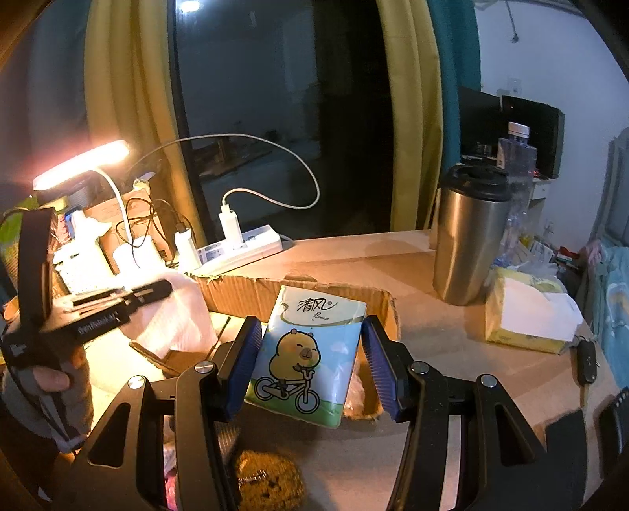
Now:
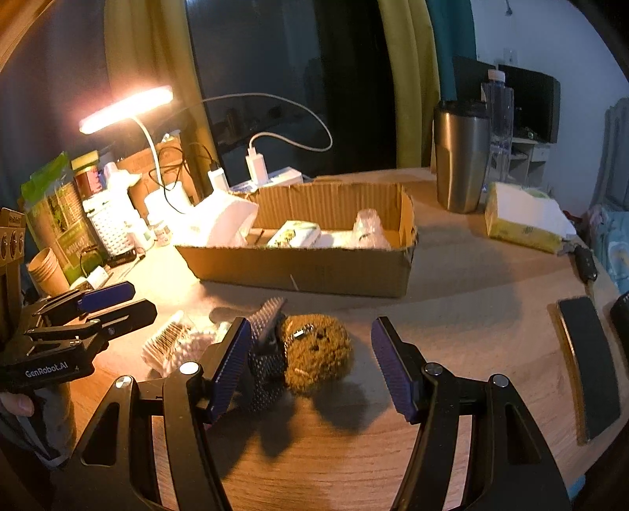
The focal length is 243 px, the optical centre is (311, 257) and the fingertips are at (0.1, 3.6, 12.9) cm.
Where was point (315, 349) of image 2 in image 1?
[266, 496]
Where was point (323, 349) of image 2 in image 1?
[274, 498]
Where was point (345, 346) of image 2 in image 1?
[296, 496]
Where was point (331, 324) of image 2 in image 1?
[285, 472]
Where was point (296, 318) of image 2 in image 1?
[250, 458]
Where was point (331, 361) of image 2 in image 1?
[281, 509]
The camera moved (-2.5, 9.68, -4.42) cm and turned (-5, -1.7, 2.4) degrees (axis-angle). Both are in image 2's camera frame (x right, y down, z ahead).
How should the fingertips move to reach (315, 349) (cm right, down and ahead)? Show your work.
In image 1: (266, 496)
Lens distortion: too large to triangulate
Estimated depth ~ 16.7 cm
Right of the camera ~ 0.3 cm
Down from the camera ~ 6.7 cm
From the fingertips = (right, down, depth) - fingertips = (0.3, 6.7, 16.7) - (0.1, 3.6, 12.9) = (0.2, 3.1, 3.8) cm
Between the fingers? no
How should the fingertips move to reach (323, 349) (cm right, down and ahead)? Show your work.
In image 1: (274, 498)
Lens distortion: too large to triangulate
Estimated depth ~ 16.5 cm
Right of the camera ~ 0.9 cm
Down from the camera ~ 6.6 cm
From the fingertips = (right, down, depth) - fingertips = (0.9, 6.6, 16.5) - (0.1, 3.6, 12.9) = (0.8, 3.0, 3.6) cm
Between the fingers? no
